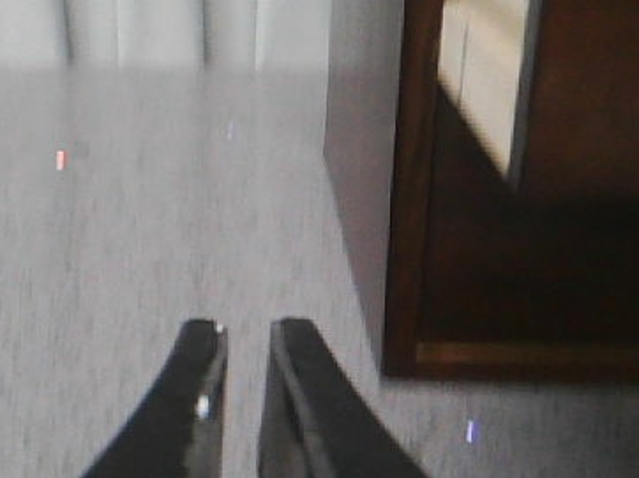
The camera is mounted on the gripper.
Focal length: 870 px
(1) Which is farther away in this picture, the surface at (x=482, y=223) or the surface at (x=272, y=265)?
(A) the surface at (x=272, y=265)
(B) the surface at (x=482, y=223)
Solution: (A)
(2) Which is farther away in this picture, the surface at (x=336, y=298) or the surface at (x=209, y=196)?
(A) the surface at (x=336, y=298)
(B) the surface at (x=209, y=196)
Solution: (B)
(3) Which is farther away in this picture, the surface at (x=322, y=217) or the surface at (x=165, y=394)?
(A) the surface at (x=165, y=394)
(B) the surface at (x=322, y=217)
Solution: (B)
